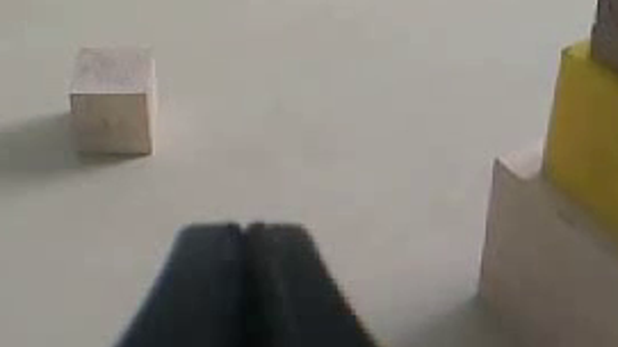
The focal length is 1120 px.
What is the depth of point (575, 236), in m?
0.417
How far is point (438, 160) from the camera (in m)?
0.562
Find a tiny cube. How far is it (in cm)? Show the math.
Location: (112, 94)
Edges: (114, 49), (114, 154)
Span in pixels = 154 - 49 = 105 px
Actual span ≈ 5.3 cm
Depth = focal length × actual span / span in pixels = 1120 × 5.3 / 105 = 56.5 cm
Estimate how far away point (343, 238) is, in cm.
52.0
